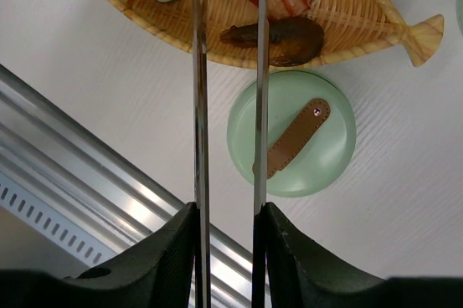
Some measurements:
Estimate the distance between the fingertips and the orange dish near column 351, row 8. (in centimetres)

approx 16.8 cm

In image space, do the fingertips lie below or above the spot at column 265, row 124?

In the photo, the fingertips are below the spot at column 265, row 124.

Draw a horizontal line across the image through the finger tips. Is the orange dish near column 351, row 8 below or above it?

In the image, the orange dish near column 351, row 8 is above the finger tips.

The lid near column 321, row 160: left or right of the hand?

I'd say right.

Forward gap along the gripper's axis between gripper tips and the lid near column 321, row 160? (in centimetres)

I'd say 9.2 cm.

